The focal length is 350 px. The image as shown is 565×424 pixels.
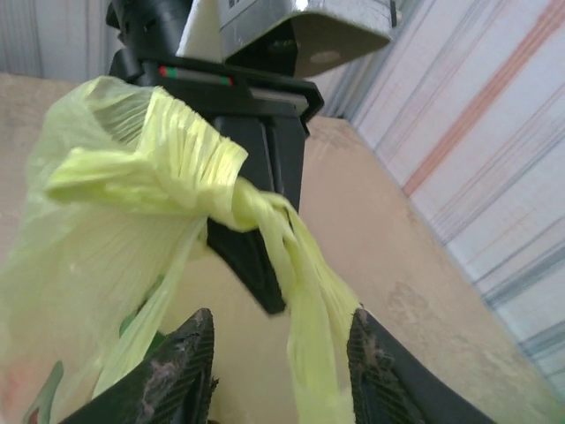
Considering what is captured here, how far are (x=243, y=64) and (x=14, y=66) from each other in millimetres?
696

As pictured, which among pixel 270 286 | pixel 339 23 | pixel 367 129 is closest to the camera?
pixel 339 23

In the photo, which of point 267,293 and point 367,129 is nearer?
point 267,293

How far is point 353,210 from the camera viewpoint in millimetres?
613

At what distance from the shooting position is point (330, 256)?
51.2 cm

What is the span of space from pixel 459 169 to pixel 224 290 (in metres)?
0.492

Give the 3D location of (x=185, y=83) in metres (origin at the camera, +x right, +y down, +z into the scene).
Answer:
(-0.034, -0.046, 0.125)

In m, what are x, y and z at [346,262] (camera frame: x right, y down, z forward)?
(0.098, 0.078, 0.515)

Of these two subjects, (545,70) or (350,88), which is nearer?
(545,70)

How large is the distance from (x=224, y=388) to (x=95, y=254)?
254mm

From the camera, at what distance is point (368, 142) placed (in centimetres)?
84.9

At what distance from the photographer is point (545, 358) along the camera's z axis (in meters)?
0.520

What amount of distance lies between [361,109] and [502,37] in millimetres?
341

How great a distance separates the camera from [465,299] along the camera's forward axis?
55.3cm

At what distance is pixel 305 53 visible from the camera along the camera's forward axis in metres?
0.109

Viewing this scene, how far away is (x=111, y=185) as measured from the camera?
9.7 centimetres

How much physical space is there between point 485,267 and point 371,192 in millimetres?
236

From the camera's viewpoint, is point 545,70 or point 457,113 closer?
point 545,70

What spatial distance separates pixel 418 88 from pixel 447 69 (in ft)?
0.228

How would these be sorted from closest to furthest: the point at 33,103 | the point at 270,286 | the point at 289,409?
the point at 270,286
the point at 289,409
the point at 33,103

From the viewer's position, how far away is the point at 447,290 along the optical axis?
21.78 inches

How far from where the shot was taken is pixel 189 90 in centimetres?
12.5

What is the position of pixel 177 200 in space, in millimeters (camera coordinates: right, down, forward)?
(-30, -3, 103)
